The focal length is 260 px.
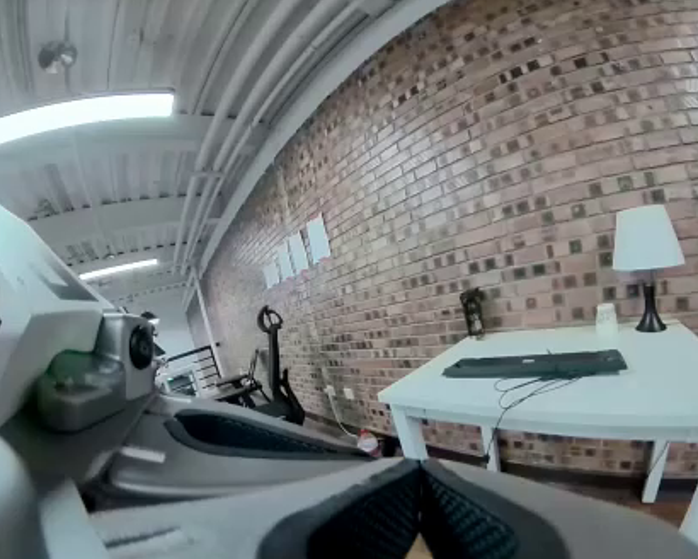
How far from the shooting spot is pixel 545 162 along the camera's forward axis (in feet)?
2.424

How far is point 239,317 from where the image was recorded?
11.867 feet

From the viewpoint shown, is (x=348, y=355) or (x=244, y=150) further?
(x=244, y=150)

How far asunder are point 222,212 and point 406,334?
3.344m

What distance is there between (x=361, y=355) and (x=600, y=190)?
1.514m

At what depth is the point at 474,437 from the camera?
3.373 feet

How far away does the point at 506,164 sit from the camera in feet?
2.802

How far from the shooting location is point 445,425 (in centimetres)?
116.4

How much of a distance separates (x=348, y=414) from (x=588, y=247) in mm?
1906

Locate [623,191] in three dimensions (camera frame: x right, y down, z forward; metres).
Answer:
(0.849, -0.349, 0.535)

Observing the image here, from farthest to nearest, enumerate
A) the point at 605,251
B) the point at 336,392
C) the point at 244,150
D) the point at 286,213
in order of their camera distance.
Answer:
the point at 244,150, the point at 286,213, the point at 336,392, the point at 605,251

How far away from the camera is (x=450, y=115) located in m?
1.020

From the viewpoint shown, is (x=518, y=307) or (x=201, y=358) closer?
(x=518, y=307)

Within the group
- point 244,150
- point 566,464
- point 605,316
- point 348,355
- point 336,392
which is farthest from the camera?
point 244,150

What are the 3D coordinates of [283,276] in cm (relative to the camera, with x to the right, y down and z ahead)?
(-57.5, -2.9, 233.5)

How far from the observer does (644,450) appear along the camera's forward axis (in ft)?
1.326

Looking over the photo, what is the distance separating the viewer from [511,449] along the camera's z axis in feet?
2.852

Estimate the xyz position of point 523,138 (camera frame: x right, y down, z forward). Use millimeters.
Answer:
(610, -568, 792)

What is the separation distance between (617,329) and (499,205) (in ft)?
2.060

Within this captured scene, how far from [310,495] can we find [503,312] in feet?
3.453

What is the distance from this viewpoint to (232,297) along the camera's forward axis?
3723 mm

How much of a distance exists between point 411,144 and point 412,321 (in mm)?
884
